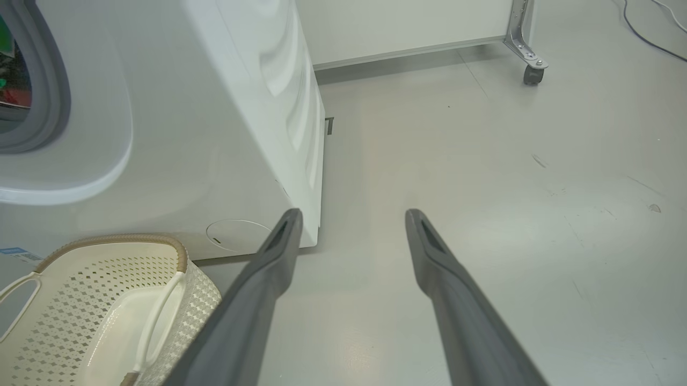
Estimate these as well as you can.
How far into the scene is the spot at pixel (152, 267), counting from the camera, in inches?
That's 15 in.
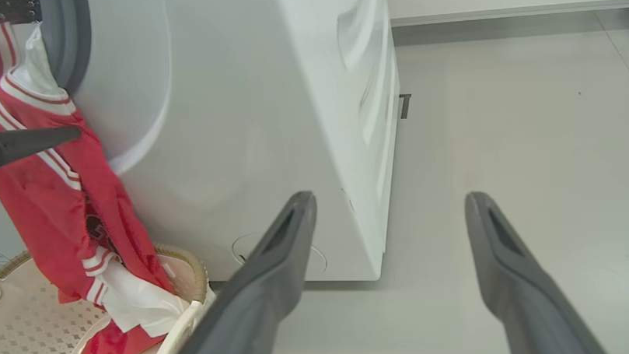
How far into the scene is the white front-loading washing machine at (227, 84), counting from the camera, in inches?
That's 10 in.
